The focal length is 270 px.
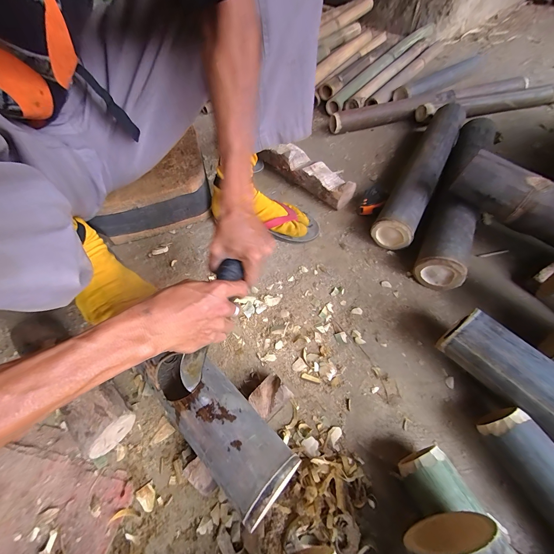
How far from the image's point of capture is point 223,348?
0.457m

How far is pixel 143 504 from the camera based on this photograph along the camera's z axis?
0.344 meters

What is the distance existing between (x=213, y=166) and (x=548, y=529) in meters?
0.881

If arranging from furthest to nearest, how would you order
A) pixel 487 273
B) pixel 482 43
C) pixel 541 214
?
pixel 482 43, pixel 487 273, pixel 541 214

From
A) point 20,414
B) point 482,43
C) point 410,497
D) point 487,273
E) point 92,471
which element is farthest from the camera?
point 482,43

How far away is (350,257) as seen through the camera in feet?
1.809

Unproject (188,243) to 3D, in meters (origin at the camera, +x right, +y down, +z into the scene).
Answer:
(-0.193, -0.074, 0.582)

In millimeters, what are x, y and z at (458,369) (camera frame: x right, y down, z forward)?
(280, 143, 410)

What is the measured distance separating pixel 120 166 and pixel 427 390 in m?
0.570

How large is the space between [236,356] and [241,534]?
0.220 m

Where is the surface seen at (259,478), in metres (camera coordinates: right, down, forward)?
(-0.017, 0.199, 0.263)

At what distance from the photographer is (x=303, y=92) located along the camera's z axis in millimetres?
444

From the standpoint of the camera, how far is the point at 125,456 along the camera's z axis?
37.6 centimetres

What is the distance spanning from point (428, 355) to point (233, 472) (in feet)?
1.110

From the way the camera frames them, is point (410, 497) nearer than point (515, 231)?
Yes

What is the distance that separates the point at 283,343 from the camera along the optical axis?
45.5 cm

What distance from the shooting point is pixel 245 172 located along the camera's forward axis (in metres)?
0.334

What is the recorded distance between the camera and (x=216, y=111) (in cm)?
31.5

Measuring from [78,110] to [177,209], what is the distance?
248 mm

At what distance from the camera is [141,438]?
38.7 cm

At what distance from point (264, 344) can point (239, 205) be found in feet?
0.779

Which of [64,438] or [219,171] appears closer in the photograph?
[64,438]

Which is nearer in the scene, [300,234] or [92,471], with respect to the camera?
[92,471]
